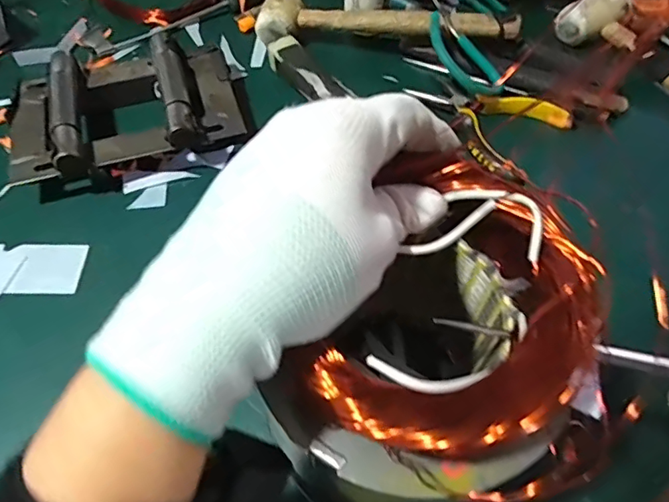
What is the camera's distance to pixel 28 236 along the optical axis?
0.43m

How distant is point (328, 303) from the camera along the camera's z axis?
17.5 cm

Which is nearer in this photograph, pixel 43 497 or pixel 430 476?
pixel 43 497

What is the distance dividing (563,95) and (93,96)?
454 mm

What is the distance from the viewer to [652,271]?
451 mm

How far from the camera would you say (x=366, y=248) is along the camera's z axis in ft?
0.59

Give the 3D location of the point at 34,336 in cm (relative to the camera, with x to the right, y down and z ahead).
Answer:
(-22.1, 6.3, 38.3)

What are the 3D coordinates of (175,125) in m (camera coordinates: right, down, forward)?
(-0.132, -0.105, 0.429)

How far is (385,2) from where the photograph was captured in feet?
1.79

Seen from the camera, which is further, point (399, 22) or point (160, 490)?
point (399, 22)

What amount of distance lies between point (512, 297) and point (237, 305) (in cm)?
13.7

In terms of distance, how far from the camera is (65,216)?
1.438 ft

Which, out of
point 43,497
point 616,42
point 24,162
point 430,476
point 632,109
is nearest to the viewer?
point 43,497

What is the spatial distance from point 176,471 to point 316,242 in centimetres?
8.2

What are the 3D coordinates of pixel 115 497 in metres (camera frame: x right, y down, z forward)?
(-0.062, 0.069, 0.147)

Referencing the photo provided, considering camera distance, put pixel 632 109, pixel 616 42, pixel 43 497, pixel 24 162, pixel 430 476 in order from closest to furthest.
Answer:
1. pixel 43 497
2. pixel 430 476
3. pixel 24 162
4. pixel 632 109
5. pixel 616 42

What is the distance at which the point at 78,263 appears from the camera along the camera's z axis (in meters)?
0.41

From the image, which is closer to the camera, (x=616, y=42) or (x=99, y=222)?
(x=99, y=222)

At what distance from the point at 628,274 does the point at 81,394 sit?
1.495 ft

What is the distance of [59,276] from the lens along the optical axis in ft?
1.33

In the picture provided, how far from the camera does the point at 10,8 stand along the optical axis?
0.58 metres

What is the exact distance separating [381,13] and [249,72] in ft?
0.49

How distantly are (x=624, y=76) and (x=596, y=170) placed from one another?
10.2 cm
